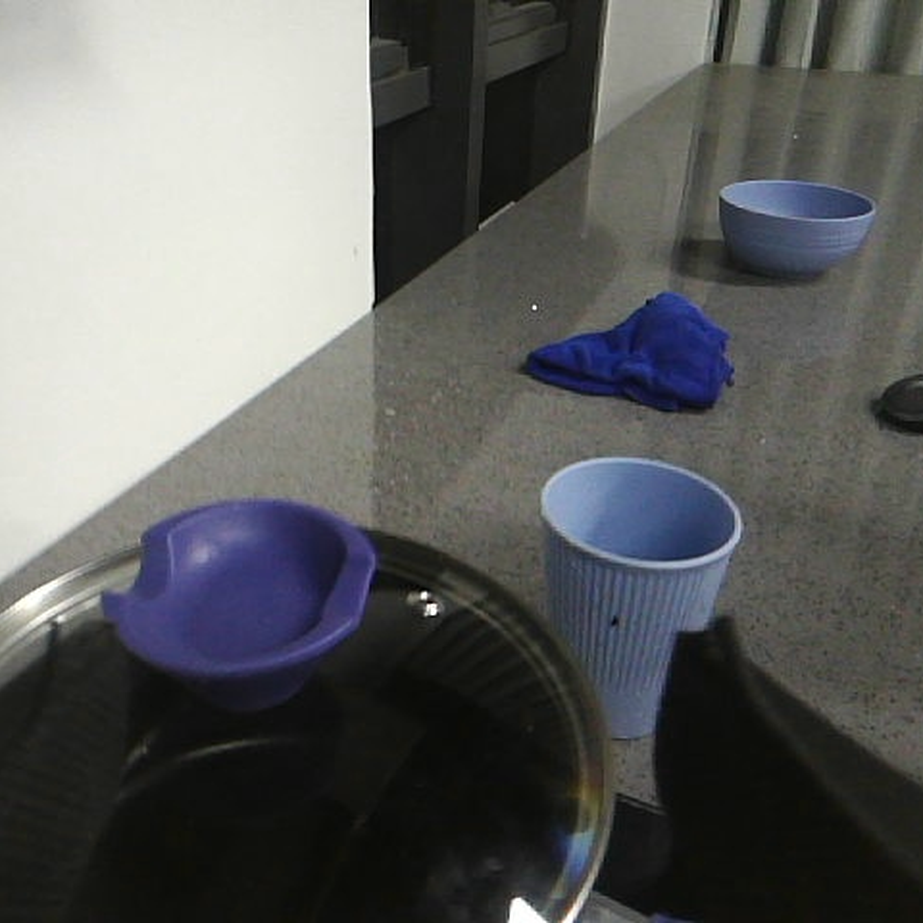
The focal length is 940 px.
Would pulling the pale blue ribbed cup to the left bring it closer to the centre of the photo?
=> Yes.
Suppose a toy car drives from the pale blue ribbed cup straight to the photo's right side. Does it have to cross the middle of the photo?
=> No.
